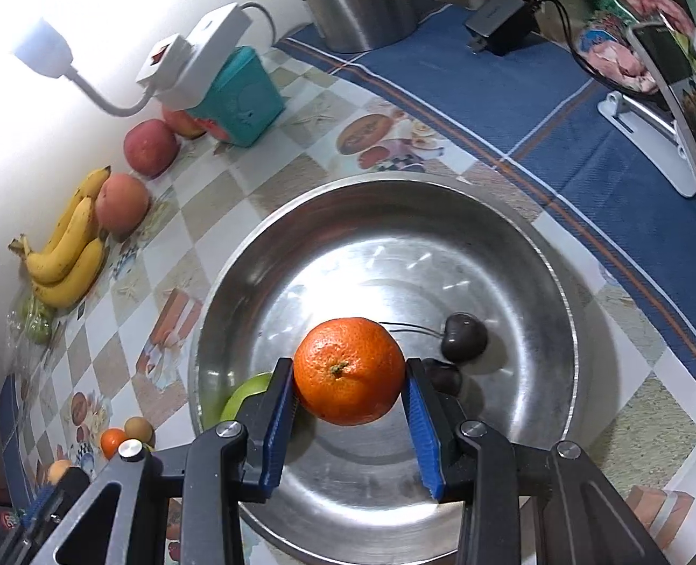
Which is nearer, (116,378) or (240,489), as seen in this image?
(240,489)

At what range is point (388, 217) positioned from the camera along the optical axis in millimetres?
214

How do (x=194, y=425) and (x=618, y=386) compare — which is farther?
(x=194, y=425)

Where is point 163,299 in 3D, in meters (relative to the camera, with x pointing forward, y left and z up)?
(0.278, 0.174, -0.017)

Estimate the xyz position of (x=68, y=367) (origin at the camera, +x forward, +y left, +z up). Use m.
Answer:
(0.313, 0.376, -0.114)

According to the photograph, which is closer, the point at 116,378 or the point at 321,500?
the point at 321,500

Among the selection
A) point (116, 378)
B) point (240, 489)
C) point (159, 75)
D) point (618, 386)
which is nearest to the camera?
point (240, 489)

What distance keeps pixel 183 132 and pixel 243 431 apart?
400 mm

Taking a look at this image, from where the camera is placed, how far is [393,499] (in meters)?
0.16

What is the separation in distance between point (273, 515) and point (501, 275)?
0.645 feet

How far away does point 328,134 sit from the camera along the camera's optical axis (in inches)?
10.94

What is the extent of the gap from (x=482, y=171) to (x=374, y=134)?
3.83 inches

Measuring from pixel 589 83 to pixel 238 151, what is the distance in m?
0.37

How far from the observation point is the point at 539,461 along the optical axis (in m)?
0.07

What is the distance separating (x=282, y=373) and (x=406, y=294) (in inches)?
4.51

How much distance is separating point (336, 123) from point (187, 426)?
293mm

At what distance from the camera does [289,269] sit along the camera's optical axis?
0.760ft

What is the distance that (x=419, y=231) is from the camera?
209 millimetres

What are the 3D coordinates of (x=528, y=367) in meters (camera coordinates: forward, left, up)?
(0.159, -0.099, -0.047)

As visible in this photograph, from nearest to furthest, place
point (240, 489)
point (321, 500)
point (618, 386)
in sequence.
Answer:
1. point (240, 489)
2. point (618, 386)
3. point (321, 500)

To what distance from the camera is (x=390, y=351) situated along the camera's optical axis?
0.11m

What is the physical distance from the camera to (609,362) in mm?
143

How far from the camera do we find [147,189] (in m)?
0.34
